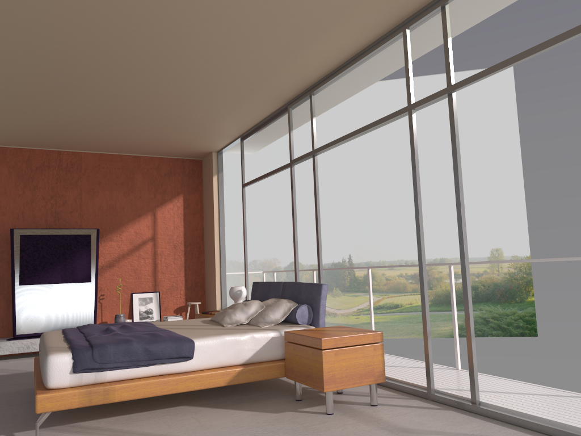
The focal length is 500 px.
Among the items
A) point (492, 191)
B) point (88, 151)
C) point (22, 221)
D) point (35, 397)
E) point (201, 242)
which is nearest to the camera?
point (35, 397)

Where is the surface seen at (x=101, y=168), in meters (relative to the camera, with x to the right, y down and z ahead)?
(-3.12, -0.81, 8.31)

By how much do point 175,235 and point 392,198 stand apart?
1738 cm

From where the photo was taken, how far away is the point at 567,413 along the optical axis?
3268mm

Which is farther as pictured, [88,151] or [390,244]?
[390,244]

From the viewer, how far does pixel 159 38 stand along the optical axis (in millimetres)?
4439

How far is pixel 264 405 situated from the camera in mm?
4062

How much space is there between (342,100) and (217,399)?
3.82 m

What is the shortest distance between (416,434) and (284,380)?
6.45 feet

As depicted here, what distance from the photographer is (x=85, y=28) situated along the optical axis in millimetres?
4206

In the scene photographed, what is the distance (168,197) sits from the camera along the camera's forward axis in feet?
28.7

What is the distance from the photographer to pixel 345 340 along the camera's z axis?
381 centimetres

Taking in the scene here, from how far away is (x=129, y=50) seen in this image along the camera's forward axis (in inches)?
183

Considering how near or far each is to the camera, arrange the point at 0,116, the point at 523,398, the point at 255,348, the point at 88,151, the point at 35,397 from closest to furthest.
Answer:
1. the point at 35,397
2. the point at 523,398
3. the point at 255,348
4. the point at 0,116
5. the point at 88,151

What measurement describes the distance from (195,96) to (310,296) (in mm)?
2755

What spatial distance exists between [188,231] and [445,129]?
1865 centimetres

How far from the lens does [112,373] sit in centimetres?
371

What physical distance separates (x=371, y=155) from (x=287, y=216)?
5.18m

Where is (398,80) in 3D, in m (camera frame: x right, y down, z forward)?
(5.39, -6.86, 25.09)

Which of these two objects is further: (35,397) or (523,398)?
(523,398)

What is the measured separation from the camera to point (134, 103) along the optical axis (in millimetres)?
6077

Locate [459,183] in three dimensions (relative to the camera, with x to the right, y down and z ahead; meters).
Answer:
(1.28, -0.26, 3.80)

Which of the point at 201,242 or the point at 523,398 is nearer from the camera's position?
the point at 523,398
